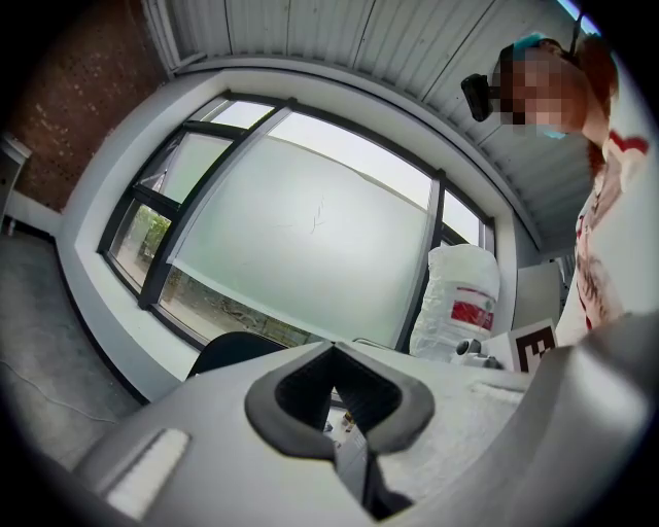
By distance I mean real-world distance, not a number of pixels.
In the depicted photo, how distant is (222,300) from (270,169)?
0.947m

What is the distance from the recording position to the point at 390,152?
1215mm

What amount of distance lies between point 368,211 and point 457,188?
1175 millimetres

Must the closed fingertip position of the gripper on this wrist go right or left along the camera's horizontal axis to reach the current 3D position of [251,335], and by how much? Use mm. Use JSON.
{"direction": "left", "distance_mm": 275}

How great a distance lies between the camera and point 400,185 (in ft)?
3.817

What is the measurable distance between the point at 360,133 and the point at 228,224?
1360 millimetres

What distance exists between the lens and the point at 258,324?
0.839 m

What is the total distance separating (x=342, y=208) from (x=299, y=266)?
486 mm

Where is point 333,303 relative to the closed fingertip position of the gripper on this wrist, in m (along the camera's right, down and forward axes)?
(0.007, 0.179, 0.808)

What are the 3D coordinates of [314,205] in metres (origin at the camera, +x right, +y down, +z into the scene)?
(-0.107, -0.394, 0.993)

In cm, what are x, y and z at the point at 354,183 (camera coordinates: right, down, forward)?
(17.8, -60.0, 107.1)

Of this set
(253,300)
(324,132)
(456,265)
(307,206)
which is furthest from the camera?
(324,132)

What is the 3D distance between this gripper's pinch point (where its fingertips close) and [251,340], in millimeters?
486

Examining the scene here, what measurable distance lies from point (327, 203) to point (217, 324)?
105.3 centimetres

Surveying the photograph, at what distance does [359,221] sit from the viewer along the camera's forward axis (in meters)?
1.027

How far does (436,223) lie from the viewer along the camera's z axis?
104.4 cm

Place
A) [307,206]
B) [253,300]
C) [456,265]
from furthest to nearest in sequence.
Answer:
[307,206] → [253,300] → [456,265]

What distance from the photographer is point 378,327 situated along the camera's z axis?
3.084 feet

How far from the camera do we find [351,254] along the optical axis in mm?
981

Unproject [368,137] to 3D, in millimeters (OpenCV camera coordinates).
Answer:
(342, -1163, 1168)

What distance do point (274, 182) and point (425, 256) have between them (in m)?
1.192

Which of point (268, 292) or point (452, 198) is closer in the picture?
point (268, 292)

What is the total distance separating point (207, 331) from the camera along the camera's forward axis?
77.2cm

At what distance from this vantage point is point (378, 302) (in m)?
0.964

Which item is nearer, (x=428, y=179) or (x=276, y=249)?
(x=276, y=249)

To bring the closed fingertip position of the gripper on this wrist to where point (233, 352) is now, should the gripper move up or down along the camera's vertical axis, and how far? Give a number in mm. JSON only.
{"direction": "down", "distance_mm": 230}

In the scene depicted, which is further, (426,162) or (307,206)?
(426,162)
